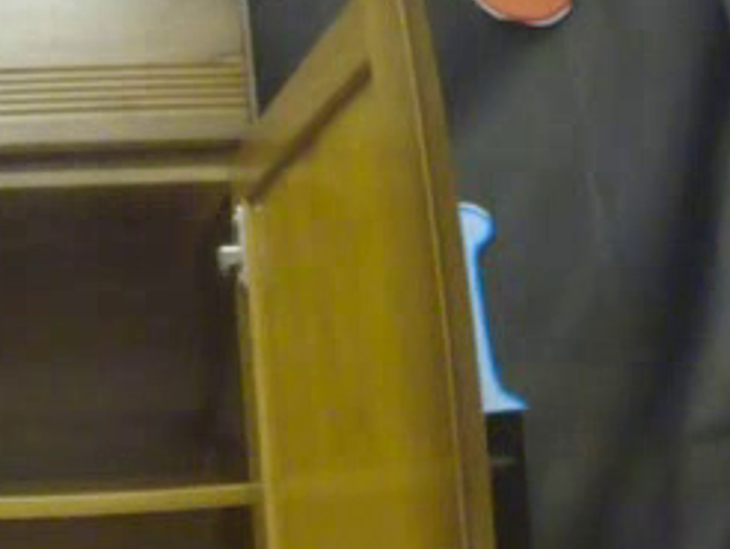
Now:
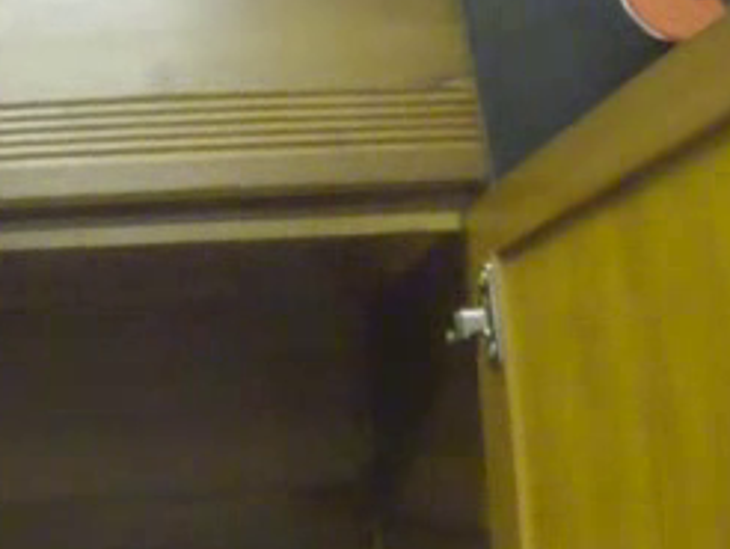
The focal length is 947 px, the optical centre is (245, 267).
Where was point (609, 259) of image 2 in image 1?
[301, 206]
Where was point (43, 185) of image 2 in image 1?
out of view
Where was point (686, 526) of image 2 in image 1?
[340, 407]
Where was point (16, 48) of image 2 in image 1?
out of view
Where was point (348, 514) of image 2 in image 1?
[181, 444]
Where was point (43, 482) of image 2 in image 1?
out of view
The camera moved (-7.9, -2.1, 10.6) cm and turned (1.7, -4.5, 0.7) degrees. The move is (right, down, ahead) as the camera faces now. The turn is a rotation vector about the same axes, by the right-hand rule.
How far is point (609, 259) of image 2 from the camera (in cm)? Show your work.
Match in image 1: (301, 206)
Lens distortion: too large to triangulate
Depth by eye ≈ 34.7 cm
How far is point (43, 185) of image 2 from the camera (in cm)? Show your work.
Match in image 1: out of view, so can't triangulate
Depth by eye ≈ 45.5 cm
